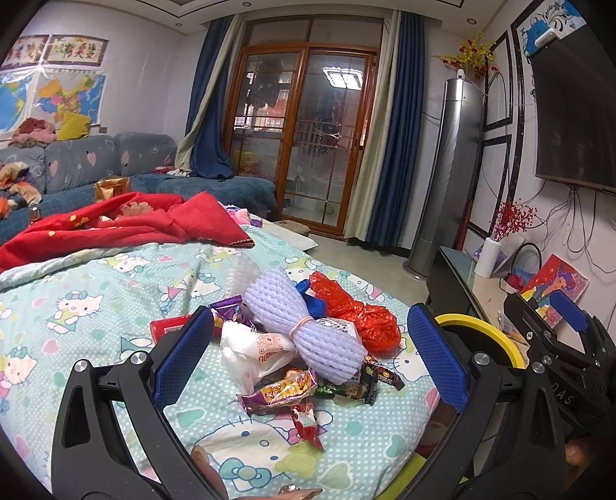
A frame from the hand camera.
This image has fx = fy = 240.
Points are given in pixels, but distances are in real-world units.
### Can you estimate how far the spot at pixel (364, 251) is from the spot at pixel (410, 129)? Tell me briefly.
Estimated: 1.25 m.

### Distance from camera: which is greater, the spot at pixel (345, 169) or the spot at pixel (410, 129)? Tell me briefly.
The spot at pixel (345, 169).

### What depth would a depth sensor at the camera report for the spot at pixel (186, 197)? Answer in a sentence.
It's roughly 1.72 m from the lens.

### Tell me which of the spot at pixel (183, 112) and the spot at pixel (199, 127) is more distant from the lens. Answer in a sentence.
It would be the spot at pixel (183, 112).

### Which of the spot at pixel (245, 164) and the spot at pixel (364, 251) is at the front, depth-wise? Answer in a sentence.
It's the spot at pixel (364, 251).

